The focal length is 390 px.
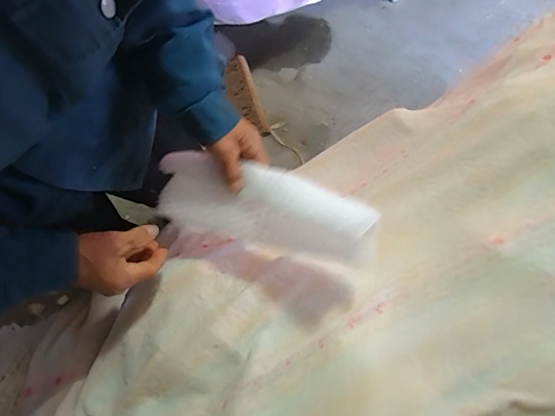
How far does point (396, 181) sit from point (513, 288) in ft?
0.82

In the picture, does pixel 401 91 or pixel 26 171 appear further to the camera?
pixel 401 91

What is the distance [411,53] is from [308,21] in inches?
16.97

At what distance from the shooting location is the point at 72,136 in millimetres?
397

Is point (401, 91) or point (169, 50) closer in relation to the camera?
point (169, 50)

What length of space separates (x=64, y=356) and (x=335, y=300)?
1.295ft

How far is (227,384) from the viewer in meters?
0.48

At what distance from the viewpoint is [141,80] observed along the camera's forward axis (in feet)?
1.42

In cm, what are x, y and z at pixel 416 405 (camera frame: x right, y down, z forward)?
(14.8, 21.2, 42.7)

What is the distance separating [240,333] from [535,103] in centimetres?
53.6

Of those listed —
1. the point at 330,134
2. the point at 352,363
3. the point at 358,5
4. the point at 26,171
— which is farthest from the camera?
the point at 358,5

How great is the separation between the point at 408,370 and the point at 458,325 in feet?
0.29

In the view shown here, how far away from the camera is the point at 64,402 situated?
522mm

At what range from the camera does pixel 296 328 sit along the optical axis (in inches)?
19.54

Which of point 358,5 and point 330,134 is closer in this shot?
point 330,134

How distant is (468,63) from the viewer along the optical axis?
152.1 centimetres

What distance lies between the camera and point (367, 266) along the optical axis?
55.6cm

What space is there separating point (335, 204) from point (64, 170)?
29.9 centimetres

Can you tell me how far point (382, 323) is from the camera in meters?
0.50

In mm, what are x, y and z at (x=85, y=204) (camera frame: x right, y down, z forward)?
(-261, -5, 522)

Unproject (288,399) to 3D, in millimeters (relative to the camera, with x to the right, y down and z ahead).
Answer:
(12, 217, 446)

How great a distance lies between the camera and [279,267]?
1.829 feet

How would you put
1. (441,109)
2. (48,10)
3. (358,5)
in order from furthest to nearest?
(358,5) → (441,109) → (48,10)
